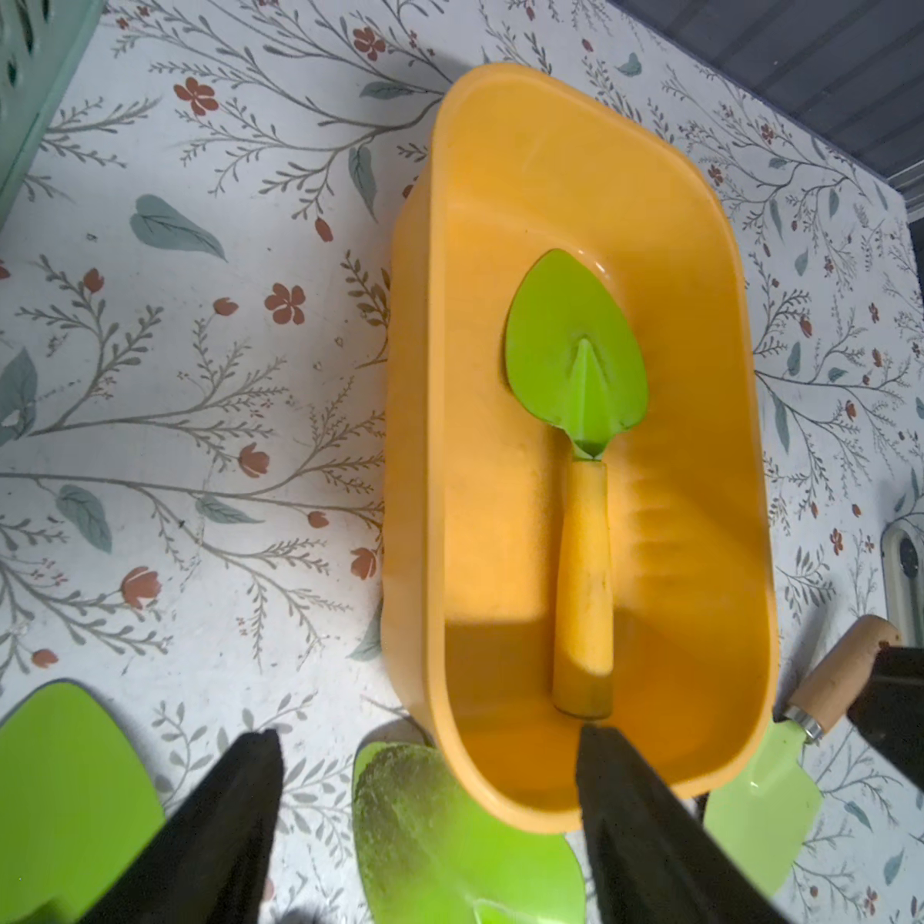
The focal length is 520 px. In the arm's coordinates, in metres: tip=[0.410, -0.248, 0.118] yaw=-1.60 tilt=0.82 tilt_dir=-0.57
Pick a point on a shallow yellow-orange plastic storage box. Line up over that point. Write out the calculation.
Shallow yellow-orange plastic storage box: pixel (544, 175)
Where the gripper would land: (281, 671)
Error right in the picture: about 0.104 m
Error up in the picture: about 0.204 m
Picture right, in the arm's axes = (cos(yaw), sin(yaw)) = (cos(-1.60), sin(-1.60)) = (-0.029, -1.000)
Picture up, in the arm's axes = (-sin(yaw), cos(yaw)) = (1.000, -0.029)
Move = error right * picture right + error up * picture up = 0.104 * (-0.029, -1.000) + 0.204 * (1.000, -0.029) = (0.201, -0.110) m
New position = tip + move = (0.410, -0.248) + (0.201, -0.110) = (0.611, -0.358) m
Distance to move = sqrt(0.201^2 + (-0.110)^2) = 0.229 m
Lined up before moving (within 0.02 m)? 0.229 >= 0.02, so no
